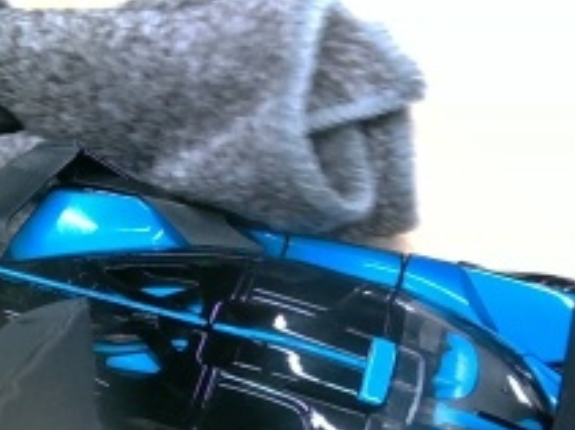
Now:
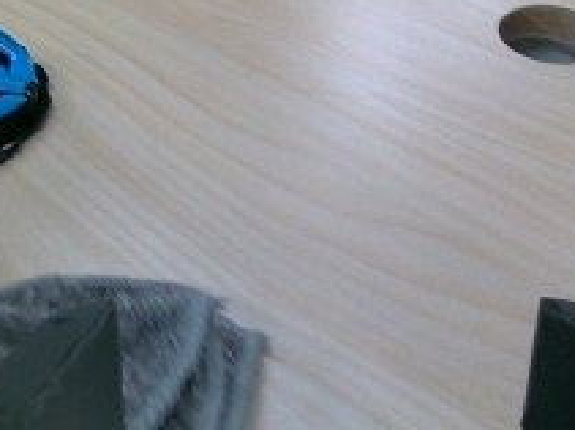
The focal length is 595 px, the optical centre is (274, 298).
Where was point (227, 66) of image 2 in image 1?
out of view
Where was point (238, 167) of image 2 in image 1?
out of view
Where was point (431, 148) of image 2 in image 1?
out of view
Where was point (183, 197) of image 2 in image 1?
out of view
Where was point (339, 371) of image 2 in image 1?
out of view
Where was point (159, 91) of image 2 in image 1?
out of view
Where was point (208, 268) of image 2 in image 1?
out of view
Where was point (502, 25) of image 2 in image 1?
out of view
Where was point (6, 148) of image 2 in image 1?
out of view
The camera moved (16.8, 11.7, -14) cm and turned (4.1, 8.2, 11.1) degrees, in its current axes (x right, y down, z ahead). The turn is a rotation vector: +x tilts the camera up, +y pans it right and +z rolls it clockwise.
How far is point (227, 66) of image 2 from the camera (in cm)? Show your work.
In image 1: out of view, so can't triangulate
Estimated depth ≈ 27.5 cm
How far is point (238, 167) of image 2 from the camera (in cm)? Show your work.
In image 1: out of view, so can't triangulate
Estimated depth ≈ 23.7 cm
